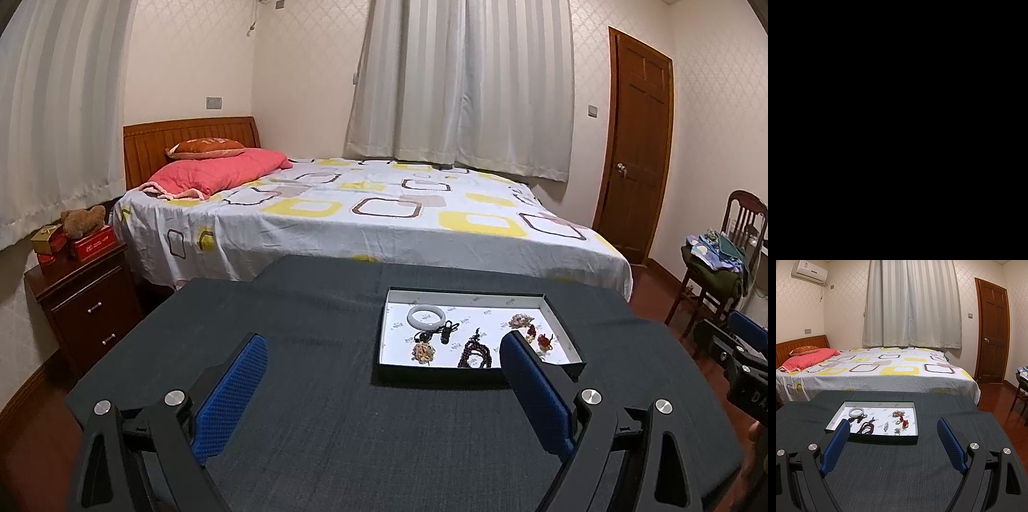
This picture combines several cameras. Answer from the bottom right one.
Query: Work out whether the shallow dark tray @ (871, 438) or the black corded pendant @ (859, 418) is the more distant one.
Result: Probably the black corded pendant.
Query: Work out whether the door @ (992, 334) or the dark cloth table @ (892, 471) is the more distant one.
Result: Probably the door.
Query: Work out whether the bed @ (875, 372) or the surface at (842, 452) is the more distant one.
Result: Probably the bed @ (875, 372).
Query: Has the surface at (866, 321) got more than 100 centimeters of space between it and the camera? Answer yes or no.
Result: yes
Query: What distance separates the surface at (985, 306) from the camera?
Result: Estimated at 1.590 meters.
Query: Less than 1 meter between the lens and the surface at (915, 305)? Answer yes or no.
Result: no
